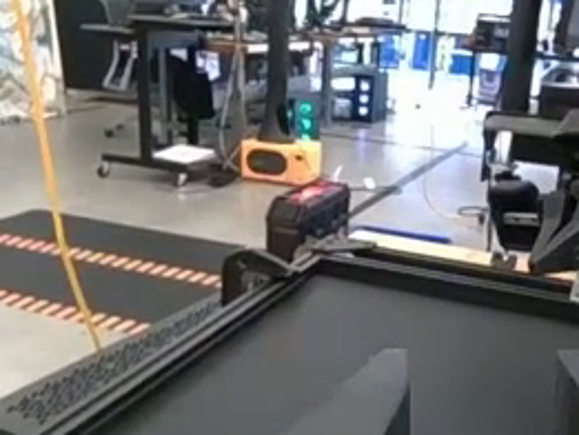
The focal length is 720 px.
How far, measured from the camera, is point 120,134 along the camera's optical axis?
571.4 centimetres

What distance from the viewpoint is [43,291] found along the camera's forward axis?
3.00 meters

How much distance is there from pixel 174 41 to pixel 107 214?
53.63 inches

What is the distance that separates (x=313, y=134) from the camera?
531.6 centimetres

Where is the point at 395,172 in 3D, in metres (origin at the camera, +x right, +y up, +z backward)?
(0.712, 0.297, -4.727)

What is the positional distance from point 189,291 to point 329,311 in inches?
91.50

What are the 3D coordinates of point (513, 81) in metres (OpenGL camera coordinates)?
(0.363, 0.222, -1.139)

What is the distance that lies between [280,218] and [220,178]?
1.99m

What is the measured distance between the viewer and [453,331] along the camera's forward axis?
26.82 inches

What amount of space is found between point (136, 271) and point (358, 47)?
10.655 feet

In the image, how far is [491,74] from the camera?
5.39 metres

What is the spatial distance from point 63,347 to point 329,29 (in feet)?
11.57

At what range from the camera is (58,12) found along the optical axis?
6.19 m

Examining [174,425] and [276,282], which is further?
[276,282]

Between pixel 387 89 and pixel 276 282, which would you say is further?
pixel 387 89

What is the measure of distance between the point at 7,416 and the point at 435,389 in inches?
28.36

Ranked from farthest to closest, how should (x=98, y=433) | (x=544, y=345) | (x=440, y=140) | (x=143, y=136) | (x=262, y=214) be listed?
1. (x=440, y=140)
2. (x=143, y=136)
3. (x=262, y=214)
4. (x=544, y=345)
5. (x=98, y=433)

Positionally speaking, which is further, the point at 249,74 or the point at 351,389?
the point at 249,74

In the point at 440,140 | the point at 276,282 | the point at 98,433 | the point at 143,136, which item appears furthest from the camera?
the point at 440,140

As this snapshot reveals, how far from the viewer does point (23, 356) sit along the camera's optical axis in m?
2.48

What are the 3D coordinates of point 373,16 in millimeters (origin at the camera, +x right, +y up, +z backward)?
(676, 1557, -5686)

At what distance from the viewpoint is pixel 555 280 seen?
780 millimetres

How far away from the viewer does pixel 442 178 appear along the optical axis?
4.61m
